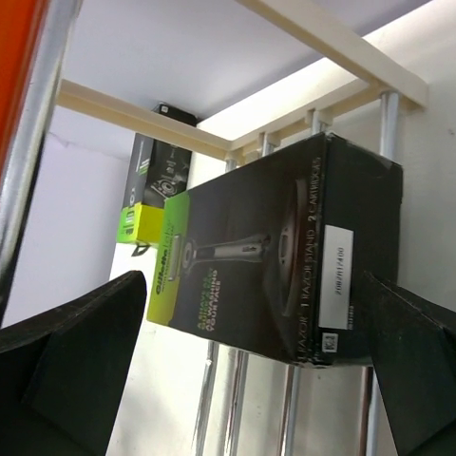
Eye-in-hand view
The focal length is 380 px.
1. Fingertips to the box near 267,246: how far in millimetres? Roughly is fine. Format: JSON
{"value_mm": 29}
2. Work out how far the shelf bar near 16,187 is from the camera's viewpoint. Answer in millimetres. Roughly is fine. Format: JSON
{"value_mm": 105}
